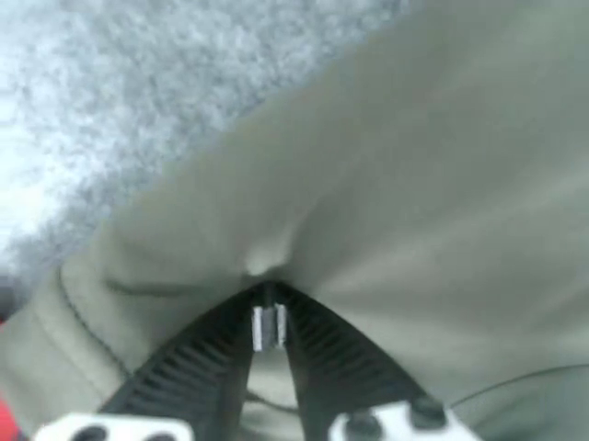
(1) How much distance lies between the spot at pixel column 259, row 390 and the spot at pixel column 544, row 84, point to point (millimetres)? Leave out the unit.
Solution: 112
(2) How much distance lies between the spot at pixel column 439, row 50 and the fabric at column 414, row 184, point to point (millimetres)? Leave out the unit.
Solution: 30
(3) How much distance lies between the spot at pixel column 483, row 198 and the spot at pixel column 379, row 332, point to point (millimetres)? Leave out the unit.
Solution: 50
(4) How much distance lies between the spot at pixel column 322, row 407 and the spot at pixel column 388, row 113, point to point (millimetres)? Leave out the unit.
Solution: 62
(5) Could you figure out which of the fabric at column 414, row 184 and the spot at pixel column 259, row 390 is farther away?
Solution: spot at pixel column 259, row 390
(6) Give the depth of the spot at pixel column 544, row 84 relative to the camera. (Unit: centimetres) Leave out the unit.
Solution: 8.8
